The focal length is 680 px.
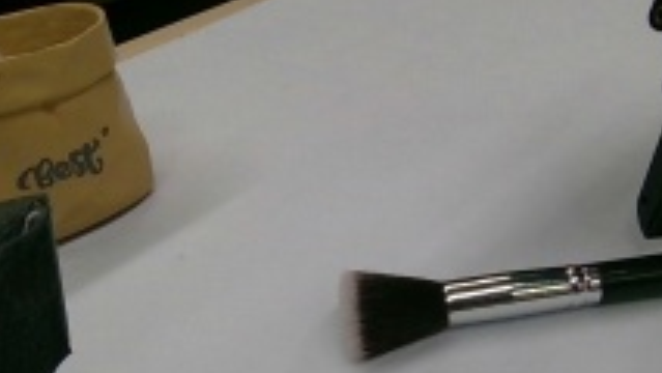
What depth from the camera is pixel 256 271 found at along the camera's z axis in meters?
0.24

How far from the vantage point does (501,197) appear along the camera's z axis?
0.26 metres

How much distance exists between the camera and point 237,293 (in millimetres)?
235

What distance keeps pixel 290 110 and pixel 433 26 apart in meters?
0.14

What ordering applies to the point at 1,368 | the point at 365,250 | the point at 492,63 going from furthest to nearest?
the point at 492,63
the point at 365,250
the point at 1,368

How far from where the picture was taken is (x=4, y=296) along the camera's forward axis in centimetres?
8.2

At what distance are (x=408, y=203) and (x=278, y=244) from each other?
0.179ft

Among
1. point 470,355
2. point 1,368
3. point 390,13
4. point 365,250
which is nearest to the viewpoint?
point 1,368

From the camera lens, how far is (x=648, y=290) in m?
0.20

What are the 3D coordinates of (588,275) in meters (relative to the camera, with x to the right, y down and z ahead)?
(0.079, 0.027, 0.202)

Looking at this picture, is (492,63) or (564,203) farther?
(492,63)

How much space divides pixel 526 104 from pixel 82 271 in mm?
216

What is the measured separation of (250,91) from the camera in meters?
0.39

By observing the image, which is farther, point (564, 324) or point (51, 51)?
point (51, 51)

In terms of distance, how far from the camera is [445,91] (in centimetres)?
35.3

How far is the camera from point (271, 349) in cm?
20.9

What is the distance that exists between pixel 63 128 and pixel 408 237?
0.448ft

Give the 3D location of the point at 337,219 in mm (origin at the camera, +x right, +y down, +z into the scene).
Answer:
(3, 13, 266)

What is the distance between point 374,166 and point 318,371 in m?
0.12

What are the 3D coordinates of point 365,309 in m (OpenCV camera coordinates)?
(0.010, 0.036, 0.197)

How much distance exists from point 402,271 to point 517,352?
52 millimetres

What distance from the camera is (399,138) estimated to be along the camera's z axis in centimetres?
31.6

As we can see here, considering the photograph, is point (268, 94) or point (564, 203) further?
point (268, 94)
